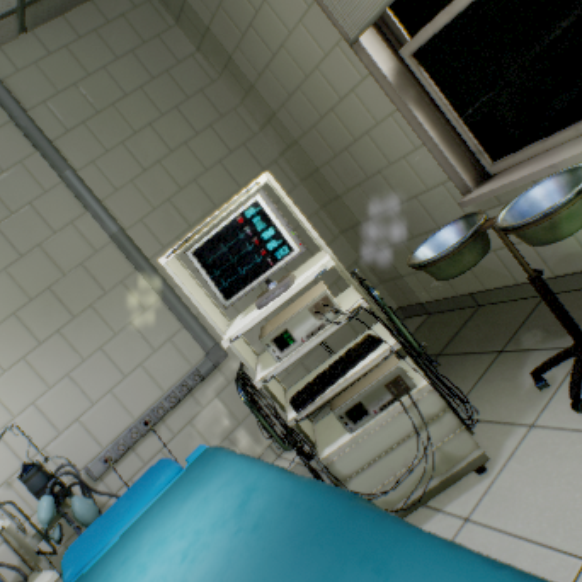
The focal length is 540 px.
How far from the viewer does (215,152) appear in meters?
3.92

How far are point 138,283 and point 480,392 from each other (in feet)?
7.08

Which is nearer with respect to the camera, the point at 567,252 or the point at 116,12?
the point at 567,252

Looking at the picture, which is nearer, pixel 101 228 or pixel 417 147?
pixel 417 147

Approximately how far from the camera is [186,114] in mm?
3868

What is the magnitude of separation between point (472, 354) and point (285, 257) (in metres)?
1.52

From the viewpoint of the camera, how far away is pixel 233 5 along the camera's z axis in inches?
134

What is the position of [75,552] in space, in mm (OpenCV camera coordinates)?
(-771, 924, 1912)

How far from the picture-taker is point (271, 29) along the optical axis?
10.9ft

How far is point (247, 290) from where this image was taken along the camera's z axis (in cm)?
228

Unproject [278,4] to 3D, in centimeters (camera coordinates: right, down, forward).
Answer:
(-9, -169, 315)

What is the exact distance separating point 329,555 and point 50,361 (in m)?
2.75

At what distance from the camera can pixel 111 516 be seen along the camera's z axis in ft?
6.50

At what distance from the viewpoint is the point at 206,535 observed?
1.35 metres

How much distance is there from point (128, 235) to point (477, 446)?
2411mm

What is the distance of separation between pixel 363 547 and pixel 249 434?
2.88 m

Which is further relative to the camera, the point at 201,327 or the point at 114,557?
the point at 201,327

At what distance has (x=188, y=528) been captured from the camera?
1.45 meters

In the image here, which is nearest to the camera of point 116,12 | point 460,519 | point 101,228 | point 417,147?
point 460,519

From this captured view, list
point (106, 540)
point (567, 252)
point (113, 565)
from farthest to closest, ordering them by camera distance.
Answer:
point (567, 252)
point (106, 540)
point (113, 565)

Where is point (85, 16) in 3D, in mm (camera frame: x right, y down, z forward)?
(-1450, -1937, 3649)

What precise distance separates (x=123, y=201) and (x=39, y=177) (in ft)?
1.79

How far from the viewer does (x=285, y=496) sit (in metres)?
1.25
